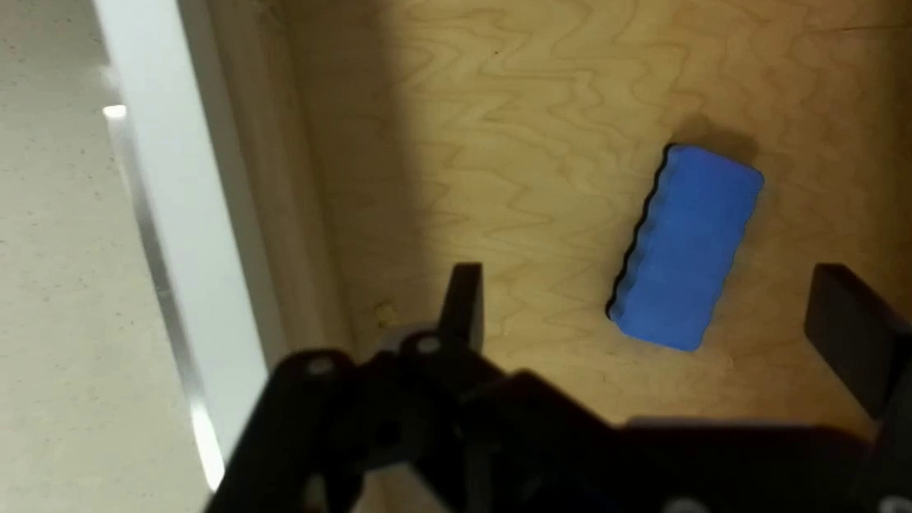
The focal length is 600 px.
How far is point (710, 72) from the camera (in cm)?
33.4
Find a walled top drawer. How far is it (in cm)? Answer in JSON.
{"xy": [528, 85], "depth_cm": 31.1}
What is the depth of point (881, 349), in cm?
12.7
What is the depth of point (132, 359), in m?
0.291
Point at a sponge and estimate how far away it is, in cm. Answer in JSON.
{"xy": [685, 249], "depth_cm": 32.3}
